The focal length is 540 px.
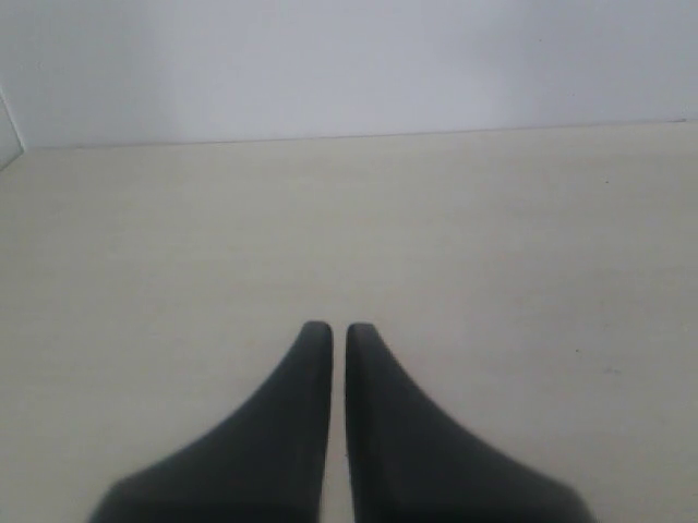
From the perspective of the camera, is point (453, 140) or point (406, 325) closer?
point (406, 325)

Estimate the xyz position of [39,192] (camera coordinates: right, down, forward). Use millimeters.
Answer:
(-330, -48, 584)

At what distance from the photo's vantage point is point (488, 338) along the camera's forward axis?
363mm

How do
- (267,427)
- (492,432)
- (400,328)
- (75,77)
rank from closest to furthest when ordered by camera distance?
1. (267,427)
2. (492,432)
3. (400,328)
4. (75,77)

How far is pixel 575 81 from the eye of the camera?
1.974ft

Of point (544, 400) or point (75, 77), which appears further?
point (75, 77)

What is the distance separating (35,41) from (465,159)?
480 millimetres

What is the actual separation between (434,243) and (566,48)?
0.951 feet

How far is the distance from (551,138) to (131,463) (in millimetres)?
526

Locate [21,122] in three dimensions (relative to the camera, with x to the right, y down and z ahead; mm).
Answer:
(-383, -135, 638)

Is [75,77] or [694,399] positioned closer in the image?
[694,399]

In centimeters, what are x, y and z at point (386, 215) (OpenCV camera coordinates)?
(3.8, -2.1, 50.1)

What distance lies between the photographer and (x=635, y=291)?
0.392 m

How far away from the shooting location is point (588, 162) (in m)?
0.560

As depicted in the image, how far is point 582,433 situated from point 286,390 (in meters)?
0.269

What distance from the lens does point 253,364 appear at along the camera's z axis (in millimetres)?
357

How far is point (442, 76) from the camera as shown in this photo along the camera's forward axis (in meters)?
0.599

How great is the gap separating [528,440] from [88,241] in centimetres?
40.5

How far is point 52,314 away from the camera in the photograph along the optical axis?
0.414m

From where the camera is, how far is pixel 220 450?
0.067m

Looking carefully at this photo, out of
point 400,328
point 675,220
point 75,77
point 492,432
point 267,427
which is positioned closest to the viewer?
point 267,427

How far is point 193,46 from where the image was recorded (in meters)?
0.582

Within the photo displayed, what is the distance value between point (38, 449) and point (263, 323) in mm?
153
